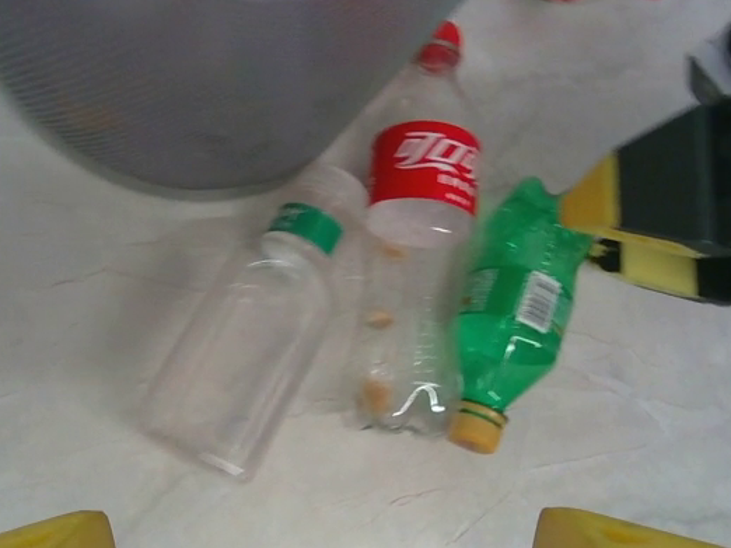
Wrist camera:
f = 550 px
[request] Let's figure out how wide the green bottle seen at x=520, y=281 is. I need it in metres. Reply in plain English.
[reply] The span of the green bottle seen at x=520, y=281 from edge to edge is 0.055 m.
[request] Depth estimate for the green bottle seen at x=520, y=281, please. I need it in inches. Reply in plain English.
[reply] Relative to the camera, the green bottle seen at x=520, y=281 sits at a depth of 11.5 in.
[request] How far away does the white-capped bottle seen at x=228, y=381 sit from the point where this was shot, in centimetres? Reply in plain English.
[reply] From where the picture was taken, the white-capped bottle seen at x=228, y=381 is about 28.5 cm away.
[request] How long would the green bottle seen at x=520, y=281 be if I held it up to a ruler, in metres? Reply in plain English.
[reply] The span of the green bottle seen at x=520, y=281 along its longest direction is 0.154 m.
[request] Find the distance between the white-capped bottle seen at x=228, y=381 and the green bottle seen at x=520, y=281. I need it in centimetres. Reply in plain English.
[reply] The real-world distance between the white-capped bottle seen at x=228, y=381 and the green bottle seen at x=520, y=281 is approximately 16.2 cm.
